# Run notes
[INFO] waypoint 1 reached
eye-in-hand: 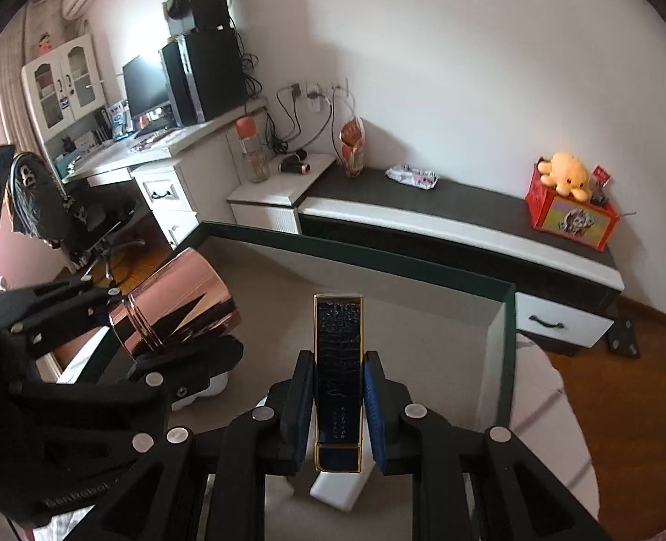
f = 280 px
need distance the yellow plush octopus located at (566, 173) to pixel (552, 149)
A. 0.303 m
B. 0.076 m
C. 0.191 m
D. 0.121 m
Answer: C. 0.191 m
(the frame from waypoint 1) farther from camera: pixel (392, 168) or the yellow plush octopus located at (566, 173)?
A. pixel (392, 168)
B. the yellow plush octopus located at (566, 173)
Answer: A. pixel (392, 168)
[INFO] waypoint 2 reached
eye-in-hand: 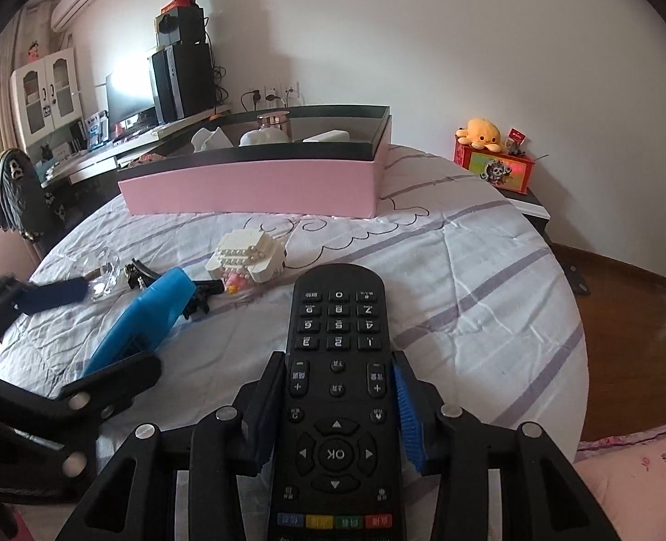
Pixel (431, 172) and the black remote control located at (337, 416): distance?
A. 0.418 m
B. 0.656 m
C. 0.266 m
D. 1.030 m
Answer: C. 0.266 m
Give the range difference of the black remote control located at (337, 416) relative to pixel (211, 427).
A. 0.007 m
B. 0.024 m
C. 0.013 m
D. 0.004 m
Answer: B. 0.024 m
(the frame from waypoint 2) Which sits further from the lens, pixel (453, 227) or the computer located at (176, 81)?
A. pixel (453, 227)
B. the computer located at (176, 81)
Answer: B. the computer located at (176, 81)
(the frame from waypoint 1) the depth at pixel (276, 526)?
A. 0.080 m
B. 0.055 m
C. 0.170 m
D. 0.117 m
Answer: D. 0.117 m
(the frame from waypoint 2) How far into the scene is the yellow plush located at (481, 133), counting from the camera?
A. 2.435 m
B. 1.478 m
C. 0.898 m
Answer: C. 0.898 m
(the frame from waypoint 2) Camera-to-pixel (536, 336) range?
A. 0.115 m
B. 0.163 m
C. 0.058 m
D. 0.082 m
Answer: A. 0.115 m
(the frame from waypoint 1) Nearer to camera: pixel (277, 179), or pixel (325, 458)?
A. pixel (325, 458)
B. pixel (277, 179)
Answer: A. pixel (325, 458)
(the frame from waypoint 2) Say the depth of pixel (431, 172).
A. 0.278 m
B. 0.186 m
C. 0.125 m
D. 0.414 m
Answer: A. 0.278 m
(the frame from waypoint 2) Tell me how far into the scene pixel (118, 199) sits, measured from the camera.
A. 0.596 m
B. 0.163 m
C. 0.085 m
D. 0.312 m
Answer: D. 0.312 m
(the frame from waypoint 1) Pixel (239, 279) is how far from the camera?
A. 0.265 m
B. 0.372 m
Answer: A. 0.265 m
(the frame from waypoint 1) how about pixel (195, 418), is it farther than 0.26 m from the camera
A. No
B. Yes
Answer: A. No
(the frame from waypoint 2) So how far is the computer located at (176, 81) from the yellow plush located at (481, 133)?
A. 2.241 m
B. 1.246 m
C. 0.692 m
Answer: B. 1.246 m
